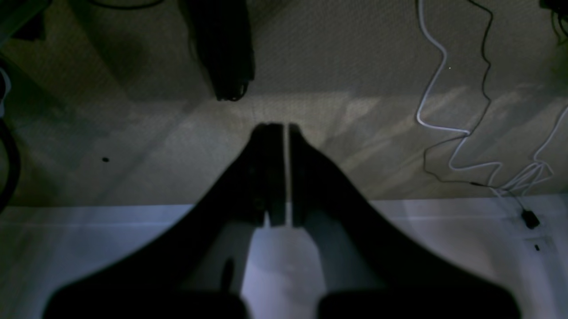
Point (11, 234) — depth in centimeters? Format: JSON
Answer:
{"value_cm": 110.5}
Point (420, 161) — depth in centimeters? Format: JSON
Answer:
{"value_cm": 96.5}
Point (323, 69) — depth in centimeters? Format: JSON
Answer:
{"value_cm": 64.3}
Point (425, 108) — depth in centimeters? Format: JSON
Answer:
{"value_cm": 75.7}
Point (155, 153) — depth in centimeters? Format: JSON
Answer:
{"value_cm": 87.0}
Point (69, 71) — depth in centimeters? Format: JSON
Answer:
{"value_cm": 61.7}
